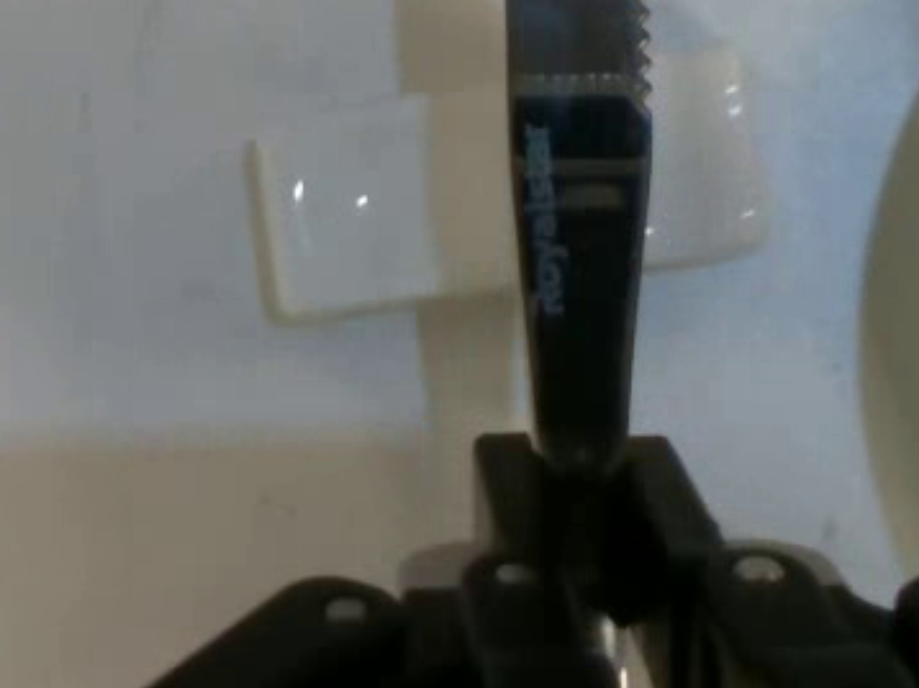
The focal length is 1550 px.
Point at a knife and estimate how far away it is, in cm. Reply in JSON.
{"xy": [581, 121], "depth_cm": 15.9}
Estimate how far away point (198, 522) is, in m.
0.253
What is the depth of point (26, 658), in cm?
25.6
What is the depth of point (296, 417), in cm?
25.2
